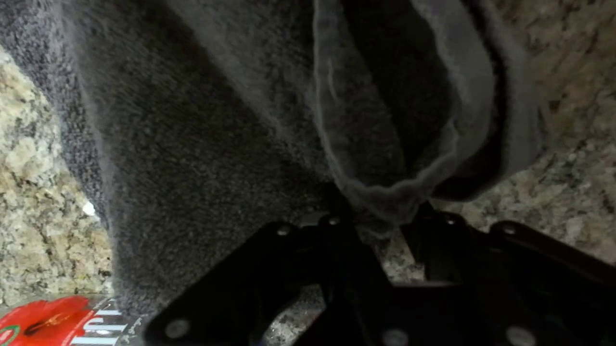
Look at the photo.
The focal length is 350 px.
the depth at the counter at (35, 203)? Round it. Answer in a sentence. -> I'd estimate 23 centimetres.
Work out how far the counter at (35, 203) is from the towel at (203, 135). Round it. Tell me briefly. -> Best guess: 16 centimetres.
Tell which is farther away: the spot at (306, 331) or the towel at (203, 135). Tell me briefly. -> The towel at (203, 135).
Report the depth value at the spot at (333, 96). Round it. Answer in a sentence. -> Its depth is about 13 centimetres.
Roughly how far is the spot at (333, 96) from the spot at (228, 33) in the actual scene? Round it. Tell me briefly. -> About 5 centimetres.
